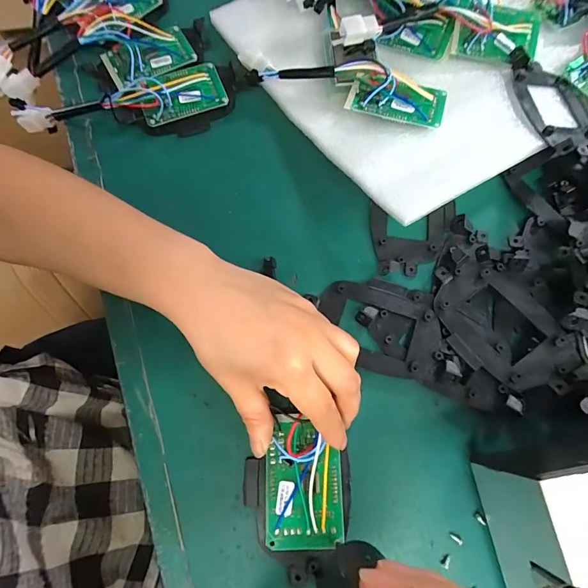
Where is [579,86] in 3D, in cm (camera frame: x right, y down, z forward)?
(26.4, -19.2, 34.3)

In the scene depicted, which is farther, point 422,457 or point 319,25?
point 319,25

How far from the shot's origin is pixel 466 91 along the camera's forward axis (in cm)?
33.8

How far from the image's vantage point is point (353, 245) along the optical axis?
307 mm

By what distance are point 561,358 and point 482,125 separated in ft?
0.65

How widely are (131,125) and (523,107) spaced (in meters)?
0.35

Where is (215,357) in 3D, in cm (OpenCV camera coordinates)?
(-4.8, 3.9, 22.9)

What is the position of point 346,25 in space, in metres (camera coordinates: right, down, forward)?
(0.045, -0.234, 0.323)

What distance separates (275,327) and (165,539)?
16.1 cm

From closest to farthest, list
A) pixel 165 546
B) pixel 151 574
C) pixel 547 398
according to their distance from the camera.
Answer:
pixel 165 546
pixel 547 398
pixel 151 574

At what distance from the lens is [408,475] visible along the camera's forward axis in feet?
0.82

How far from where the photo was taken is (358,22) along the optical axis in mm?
321

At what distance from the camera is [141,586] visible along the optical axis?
12.86 inches

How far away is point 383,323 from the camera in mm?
282

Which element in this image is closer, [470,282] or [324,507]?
[324,507]

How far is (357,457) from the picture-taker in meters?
0.26

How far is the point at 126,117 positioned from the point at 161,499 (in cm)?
31.4

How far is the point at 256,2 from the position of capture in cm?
38.1

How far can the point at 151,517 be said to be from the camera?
0.24 m

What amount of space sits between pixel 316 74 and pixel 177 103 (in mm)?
128

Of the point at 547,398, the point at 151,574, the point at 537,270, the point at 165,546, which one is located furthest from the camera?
the point at 151,574

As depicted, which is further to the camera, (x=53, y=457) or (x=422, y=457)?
(x=53, y=457)

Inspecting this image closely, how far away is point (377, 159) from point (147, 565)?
404 mm
